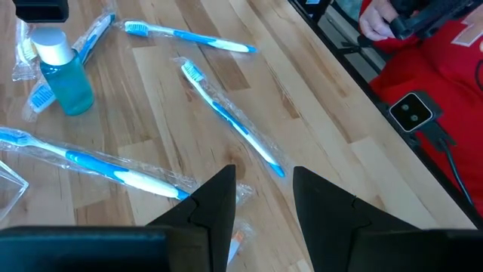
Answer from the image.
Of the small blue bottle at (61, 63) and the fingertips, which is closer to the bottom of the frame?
the fingertips

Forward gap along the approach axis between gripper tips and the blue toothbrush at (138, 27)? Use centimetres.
26.5 cm

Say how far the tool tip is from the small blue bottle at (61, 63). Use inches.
7.9 in

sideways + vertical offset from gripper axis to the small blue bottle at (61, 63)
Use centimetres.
left by 16.0 cm, up by 4.5 cm

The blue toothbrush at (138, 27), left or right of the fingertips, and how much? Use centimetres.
left by 15.4 cm

